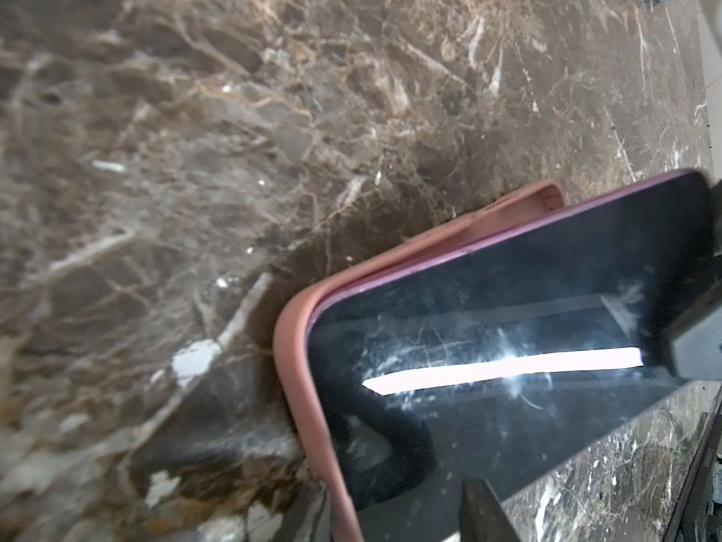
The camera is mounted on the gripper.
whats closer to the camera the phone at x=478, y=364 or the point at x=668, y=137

the phone at x=478, y=364

